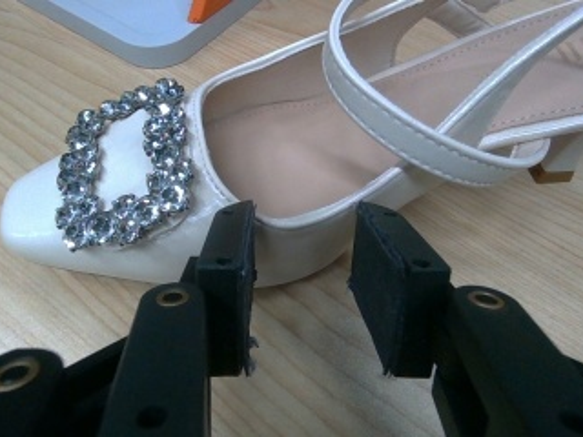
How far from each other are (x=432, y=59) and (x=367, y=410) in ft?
0.399

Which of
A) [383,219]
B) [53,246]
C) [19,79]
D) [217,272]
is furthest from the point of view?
[19,79]

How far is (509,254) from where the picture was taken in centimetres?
15.6

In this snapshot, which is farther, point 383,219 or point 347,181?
point 347,181

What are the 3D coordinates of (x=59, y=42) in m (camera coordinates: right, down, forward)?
(-0.118, -0.090, 0.193)

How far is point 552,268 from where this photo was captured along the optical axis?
154mm

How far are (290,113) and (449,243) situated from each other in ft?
0.255

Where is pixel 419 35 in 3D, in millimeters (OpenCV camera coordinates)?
(69, -99, 219)

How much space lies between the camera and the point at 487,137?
0.406 ft

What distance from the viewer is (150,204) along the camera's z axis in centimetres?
11.1

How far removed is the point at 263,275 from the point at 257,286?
1.5cm

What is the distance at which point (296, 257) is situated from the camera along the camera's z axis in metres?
0.111

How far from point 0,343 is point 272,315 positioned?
0.288 feet

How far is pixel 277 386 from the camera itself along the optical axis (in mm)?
123

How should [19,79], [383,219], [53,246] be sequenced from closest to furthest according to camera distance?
[383,219]
[53,246]
[19,79]

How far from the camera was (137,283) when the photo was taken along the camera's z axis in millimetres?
135

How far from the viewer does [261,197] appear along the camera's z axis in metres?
0.128

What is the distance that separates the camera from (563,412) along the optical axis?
0.158 ft

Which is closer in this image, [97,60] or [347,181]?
[347,181]

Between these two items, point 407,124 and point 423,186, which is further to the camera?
point 423,186

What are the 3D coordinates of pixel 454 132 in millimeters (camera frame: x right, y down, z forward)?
(44, -23, 110)
